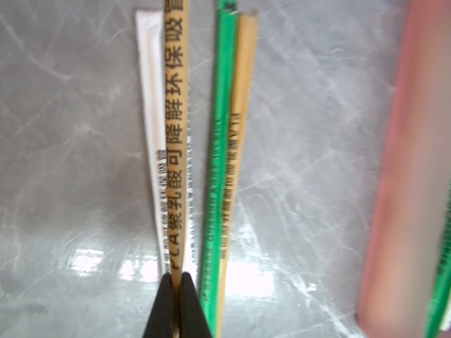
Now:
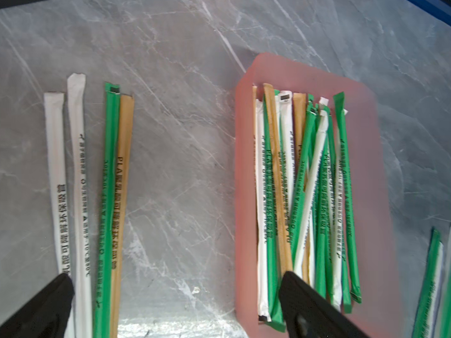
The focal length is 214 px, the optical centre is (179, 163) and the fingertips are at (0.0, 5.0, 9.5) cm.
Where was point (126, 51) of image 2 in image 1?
out of view
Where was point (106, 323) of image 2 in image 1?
[213, 317]
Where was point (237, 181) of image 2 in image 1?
[388, 154]
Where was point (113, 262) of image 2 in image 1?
[222, 251]
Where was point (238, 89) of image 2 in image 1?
[418, 6]
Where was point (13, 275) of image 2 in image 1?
[110, 254]
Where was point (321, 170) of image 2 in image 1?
out of view
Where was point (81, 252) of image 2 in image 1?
[186, 237]
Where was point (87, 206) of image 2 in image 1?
[192, 180]
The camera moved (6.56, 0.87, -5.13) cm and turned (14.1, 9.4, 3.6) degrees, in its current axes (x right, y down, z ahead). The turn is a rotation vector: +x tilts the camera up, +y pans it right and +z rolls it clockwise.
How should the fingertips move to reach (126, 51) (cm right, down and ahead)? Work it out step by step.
Match in image 1: out of view, so can't triangulate
Depth ≈ 22.2 cm
Right of the camera ≈ -5.4 cm
Down from the camera ≈ -10.9 cm
From the fingertips = (right, down, depth) - fingertips = (-5.4, -10.9, 22.2) - (0.0, 5.0, 9.5) = (-5.4, -15.9, 12.7) cm
Between the fingers? no
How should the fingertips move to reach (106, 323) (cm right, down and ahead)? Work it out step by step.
Match in image 1: (213, 317)
Lens distortion: small
Corrected for the turn = (213, 317) rotated by (-14.1, -9.4, -3.6) degrees = (195, 410)
Shift in x = 195 - 106 = 89 px
Pixels from centre = 195 - 179 = 16 px
Depth = (focal length * move right - pixels from centre * move ahead) / shift = (214 * 6.56 - 16 * (-5.13)) / 89 = (1403.84 - (-82.08)) / 89 = 1485.92 / 89 = 16.7 cm
Right of the camera ≈ -5.6 cm
Down from the camera ≈ 11.7 cm
From the fingertips = (right, down, depth) - fingertips = (-5.6, 11.7, 16.7) - (0.0, 5.0, 9.5) = (-5.6, 6.7, 7.2) cm
Between the fingers? no
